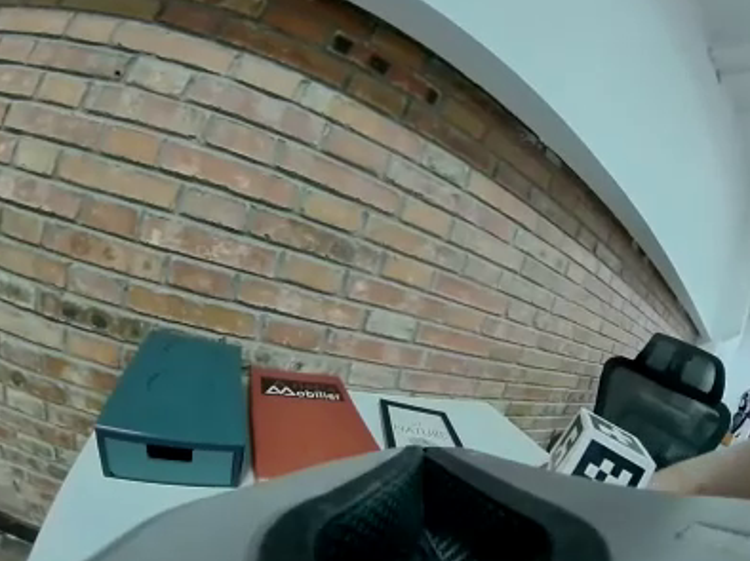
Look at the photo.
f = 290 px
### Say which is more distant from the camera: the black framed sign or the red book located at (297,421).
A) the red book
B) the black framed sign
B

